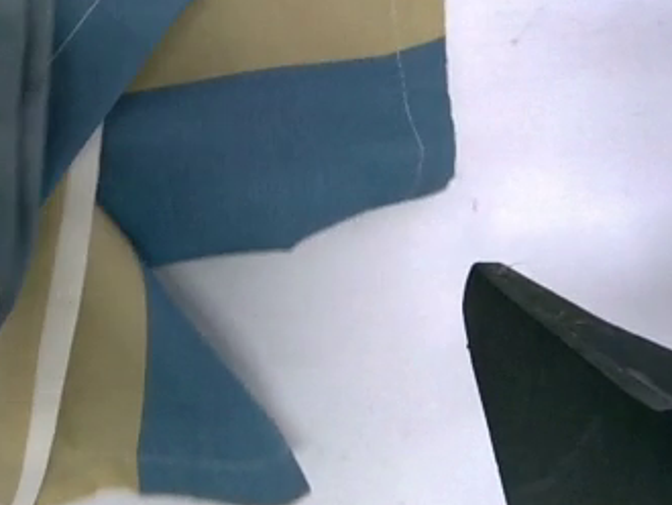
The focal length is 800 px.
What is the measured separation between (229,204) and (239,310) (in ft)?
0.141

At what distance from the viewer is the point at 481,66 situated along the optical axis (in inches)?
12.15

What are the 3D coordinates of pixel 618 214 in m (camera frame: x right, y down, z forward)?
(0.123, -0.017, 0.361)

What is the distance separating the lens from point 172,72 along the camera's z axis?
0.816 feet

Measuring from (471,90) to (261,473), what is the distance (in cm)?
16.3

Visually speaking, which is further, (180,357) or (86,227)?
(180,357)

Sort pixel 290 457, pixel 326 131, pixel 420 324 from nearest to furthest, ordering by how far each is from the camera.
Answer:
pixel 326 131, pixel 290 457, pixel 420 324

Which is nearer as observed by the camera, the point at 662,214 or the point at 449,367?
the point at 449,367

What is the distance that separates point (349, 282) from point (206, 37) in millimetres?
110

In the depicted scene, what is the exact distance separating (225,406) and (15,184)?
0.402ft

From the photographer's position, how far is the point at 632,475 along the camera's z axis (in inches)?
3.48

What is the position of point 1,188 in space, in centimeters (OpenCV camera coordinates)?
(-8.4, -1.6, 19.1)

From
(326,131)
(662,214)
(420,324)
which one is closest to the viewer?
(326,131)

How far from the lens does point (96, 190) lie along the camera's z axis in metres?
0.243

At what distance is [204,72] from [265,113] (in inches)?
0.99

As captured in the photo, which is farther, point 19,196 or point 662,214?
point 662,214

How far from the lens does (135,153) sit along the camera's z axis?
24.4 cm

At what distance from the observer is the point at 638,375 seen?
94mm

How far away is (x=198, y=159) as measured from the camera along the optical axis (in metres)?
0.256

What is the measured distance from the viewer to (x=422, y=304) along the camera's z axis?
32.8 centimetres

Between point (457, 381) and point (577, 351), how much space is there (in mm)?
250

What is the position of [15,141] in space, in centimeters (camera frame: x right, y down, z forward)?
(-8.0, -2.8, 19.0)

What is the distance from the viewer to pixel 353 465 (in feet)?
1.103
